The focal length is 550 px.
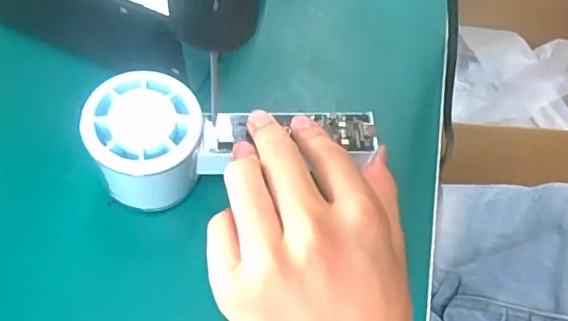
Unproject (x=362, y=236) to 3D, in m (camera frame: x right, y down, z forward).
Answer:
(0.031, 0.030, 0.220)

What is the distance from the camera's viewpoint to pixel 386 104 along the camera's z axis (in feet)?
1.15

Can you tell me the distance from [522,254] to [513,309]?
0.172ft

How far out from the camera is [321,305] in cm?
21.9

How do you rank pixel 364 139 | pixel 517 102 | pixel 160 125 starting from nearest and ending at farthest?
pixel 160 125, pixel 364 139, pixel 517 102

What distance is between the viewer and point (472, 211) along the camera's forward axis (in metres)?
0.55

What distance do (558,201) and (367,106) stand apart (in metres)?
0.25

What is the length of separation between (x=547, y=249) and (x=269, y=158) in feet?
1.05

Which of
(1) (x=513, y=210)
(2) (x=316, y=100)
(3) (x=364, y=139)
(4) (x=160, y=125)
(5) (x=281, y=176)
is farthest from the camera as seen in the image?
(1) (x=513, y=210)

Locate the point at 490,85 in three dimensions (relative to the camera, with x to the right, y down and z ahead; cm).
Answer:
(40.4, -14.7, 107.9)

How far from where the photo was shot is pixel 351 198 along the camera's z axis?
0.23 m

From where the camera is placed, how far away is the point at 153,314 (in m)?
0.29

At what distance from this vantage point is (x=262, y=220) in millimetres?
224

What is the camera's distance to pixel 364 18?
0.37 m

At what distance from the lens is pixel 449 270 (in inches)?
21.14

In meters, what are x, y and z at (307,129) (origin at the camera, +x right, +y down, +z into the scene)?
(0.012, -0.016, 0.285)

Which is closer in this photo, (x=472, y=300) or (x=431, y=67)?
(x=431, y=67)

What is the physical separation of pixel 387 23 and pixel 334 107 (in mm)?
68

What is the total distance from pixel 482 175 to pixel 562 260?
1.245 feet

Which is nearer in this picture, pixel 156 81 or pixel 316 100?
pixel 156 81

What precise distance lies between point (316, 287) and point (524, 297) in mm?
294

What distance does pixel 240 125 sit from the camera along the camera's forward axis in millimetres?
294

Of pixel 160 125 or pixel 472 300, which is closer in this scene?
pixel 160 125
